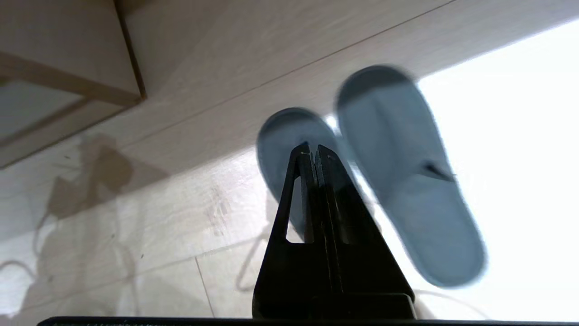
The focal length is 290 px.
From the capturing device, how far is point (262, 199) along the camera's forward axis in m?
0.40

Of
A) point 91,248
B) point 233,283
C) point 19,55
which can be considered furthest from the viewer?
point 91,248

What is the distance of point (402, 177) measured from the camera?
0.34 metres

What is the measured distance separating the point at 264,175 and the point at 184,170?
0.410 ft

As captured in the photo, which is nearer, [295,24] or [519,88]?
[519,88]

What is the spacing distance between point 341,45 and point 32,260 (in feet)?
2.04

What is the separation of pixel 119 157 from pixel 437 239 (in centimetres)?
46.8

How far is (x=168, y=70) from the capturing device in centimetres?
43.8

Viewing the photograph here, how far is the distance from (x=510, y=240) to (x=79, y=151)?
62.8 centimetres

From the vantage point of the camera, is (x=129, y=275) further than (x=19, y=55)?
Yes

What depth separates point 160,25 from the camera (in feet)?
1.45

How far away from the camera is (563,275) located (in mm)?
318

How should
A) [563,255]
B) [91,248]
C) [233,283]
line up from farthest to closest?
[91,248] > [233,283] > [563,255]

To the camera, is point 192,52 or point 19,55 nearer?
point 19,55

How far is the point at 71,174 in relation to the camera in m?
0.48

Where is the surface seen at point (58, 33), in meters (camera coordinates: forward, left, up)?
(0.323, 0.260, 0.144)

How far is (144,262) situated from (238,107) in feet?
0.92

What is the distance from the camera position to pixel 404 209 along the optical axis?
0.34 metres

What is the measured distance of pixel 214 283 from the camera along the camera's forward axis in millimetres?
419

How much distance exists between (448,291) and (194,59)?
17.96 inches

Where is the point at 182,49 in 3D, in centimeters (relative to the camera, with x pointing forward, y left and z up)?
(43.3, 16.3, 16.9)

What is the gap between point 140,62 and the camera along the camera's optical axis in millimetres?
450

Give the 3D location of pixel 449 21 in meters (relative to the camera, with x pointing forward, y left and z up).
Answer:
(0.346, -0.188, 0.169)
